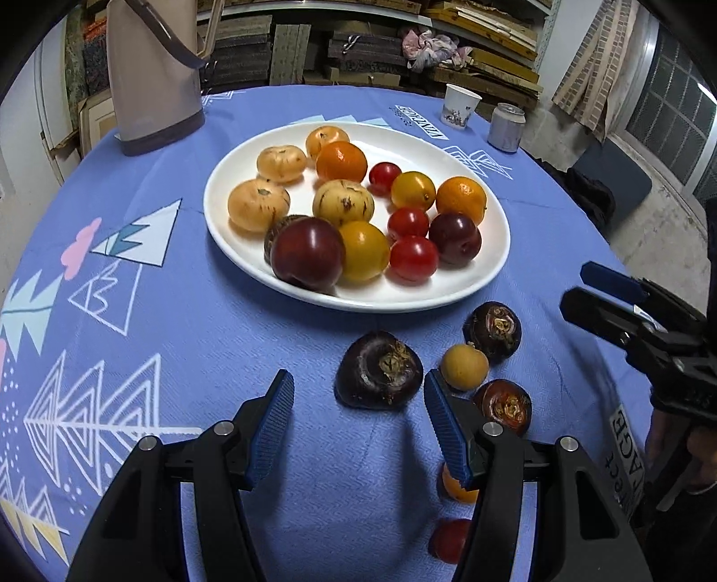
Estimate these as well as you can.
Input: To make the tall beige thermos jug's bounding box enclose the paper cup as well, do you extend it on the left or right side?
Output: Right
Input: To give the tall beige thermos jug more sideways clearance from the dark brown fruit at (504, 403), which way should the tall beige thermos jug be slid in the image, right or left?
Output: Left
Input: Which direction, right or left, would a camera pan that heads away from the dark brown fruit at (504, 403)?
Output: Left
